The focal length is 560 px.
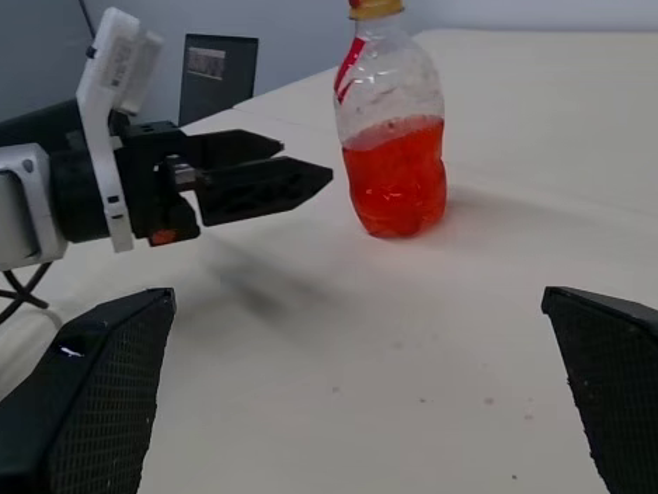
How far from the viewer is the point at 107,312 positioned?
3.26 inches

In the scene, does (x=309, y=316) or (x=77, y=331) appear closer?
(x=77, y=331)

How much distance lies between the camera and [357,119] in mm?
326

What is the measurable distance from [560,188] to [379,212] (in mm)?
134

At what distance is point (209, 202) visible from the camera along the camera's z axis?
0.296m

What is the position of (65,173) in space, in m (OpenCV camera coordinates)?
(-0.134, -0.037, 0.276)

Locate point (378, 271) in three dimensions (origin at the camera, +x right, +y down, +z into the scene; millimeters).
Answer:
(31, 16, 350)

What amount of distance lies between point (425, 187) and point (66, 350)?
0.304m

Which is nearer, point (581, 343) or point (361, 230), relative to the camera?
point (581, 343)

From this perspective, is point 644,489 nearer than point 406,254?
Yes

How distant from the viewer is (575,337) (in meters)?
0.096

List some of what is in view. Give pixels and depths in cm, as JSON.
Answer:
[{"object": "bottle", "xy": [392, 124], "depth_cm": 32.5}]

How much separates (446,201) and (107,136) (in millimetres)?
243

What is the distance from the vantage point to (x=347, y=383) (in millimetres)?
278

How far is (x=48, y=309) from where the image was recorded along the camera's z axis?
1.267 feet

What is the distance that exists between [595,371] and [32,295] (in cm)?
38.1

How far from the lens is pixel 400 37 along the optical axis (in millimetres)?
322

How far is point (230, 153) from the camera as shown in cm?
34.0
